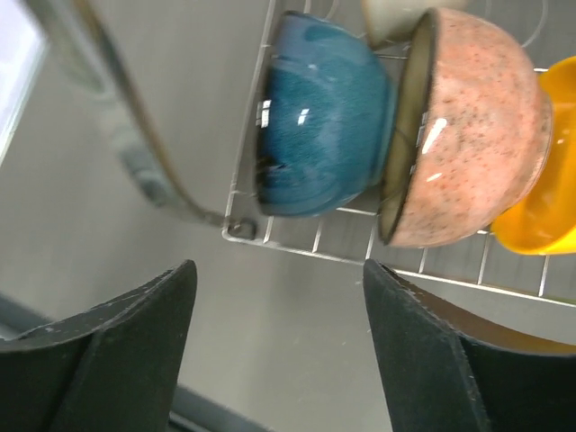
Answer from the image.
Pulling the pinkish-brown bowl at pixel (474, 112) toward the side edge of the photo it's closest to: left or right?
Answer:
Right
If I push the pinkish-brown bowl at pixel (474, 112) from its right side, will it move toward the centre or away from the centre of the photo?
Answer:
Toward the centre
